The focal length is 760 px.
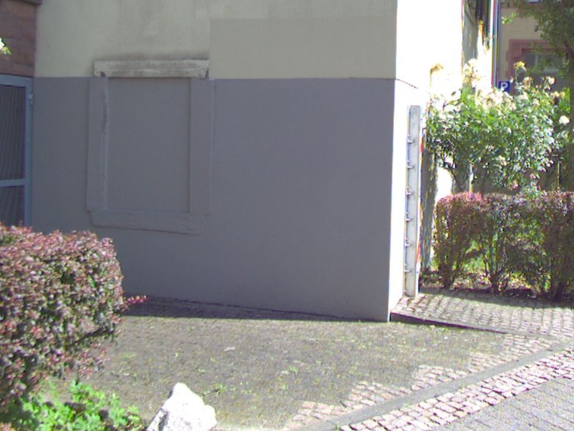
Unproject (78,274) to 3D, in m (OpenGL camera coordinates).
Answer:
(-1.68, -0.45, -6.32)

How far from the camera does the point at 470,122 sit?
6957mm

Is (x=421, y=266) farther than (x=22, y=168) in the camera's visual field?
Yes

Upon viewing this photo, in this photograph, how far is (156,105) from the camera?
6.01 meters

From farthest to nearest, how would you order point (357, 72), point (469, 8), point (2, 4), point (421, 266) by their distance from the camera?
point (469, 8) → point (421, 266) → point (2, 4) → point (357, 72)

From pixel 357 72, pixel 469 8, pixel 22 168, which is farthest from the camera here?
pixel 469 8

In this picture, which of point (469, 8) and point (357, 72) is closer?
point (357, 72)

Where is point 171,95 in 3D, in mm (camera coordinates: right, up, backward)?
(-908, 907, -5985)

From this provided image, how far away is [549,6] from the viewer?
10.9m

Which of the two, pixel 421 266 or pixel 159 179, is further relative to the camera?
pixel 421 266

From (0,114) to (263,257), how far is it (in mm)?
2477

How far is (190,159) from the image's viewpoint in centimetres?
596

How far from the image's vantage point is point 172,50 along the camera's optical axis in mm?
5941

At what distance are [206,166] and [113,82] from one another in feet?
3.39

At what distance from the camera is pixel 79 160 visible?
20.5 feet

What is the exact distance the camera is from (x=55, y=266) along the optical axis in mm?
6399

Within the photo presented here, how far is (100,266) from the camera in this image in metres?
6.27

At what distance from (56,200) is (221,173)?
146cm

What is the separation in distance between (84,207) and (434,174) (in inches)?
131

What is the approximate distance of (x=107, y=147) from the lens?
6164 millimetres

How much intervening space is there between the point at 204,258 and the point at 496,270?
2540 mm

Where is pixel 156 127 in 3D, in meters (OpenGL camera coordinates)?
(-1.03, 0.67, -6.03)

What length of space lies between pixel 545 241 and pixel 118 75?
146 inches
